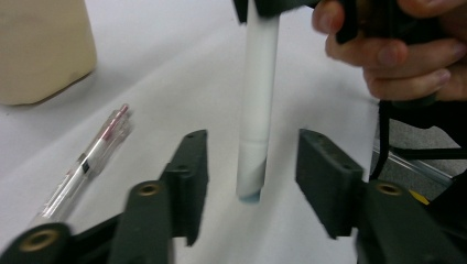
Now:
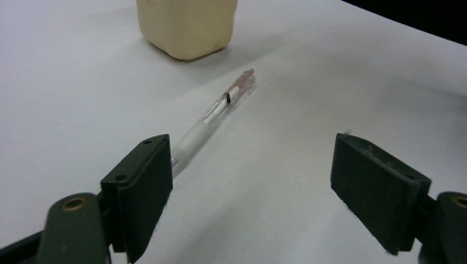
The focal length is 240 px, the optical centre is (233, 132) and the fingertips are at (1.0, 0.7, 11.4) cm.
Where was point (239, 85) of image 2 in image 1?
[104, 136]
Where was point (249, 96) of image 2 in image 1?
[122, 144]
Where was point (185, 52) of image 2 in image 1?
[22, 96]
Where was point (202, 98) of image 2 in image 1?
[52, 164]
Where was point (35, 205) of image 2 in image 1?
out of view
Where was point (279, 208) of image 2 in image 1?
out of view
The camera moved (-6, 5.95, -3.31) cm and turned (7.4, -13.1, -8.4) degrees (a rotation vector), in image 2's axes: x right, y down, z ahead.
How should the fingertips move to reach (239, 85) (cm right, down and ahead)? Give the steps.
Match in image 1: (104, 136)
Lens distortion: small
Without the rotation = (104, 136) rotated by (-7.4, 13.1, 8.4) degrees = (166, 152)
Shift in x = 166 − 239 = -73 px
Pixels from centre = 166 − 233 = -67 px
Depth = (focal length × move right − pixels from centre × move ahead) ÷ shift = (240 × (-6) − (-67) × (-3.31)) ÷ (-73) = (-1440 − 221.77) ÷ (-73) = -1661.77 ÷ (-73) = 22.8 cm
Right of the camera = (x − centre x) × depth ÷ focal length = (239 − 233) × 22.8 ÷ 240 = 0.6 cm
Down from the camera = (y − centre y) × depth ÷ focal length = (85 − 132) × 22.8 ÷ 240 = -4.5 cm
Offset = (right, down, depth) − fingertips = (0.6, -4.5, 22.8) − (1.0, 0.7, 11.4) = (-0.4, -5.2, 11.4) cm
Between the fingers? no
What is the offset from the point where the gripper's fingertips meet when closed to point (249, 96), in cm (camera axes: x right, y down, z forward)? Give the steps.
Match in image 1: (122, 144)
Lens distortion: small
Without the rotation = (122, 144) rotated by (-7.4, 13.1, 8.4) degrees = (180, 162)
Shift in x = 180 − 249 = -69 px
Pixels from centre = 180 − 233 = -53 px
Depth = (focal length × move right − pixels from centre × move ahead) ÷ shift = (240 × (-6) − (-53) × (-3.31)) ÷ (-69) = (-1440 − 175.43) ÷ (-69) = -1615.43 ÷ (-69) = 23.4 cm
Right of the camera = (x − centre x) × depth ÷ focal length = (249 − 233) × 23.4 ÷ 240 = 1.6 cm
Down from the camera = (y − centre y) × depth ÷ focal length = (96 − 132) × 23.4 ÷ 240 = -3.5 cm
Offset = (right, down, depth) − fingertips = (1.6, -3.5, 23.4) − (1.0, 0.7, 11.4) = (0.6, -4.2, 12.0) cm
Between the fingers? no
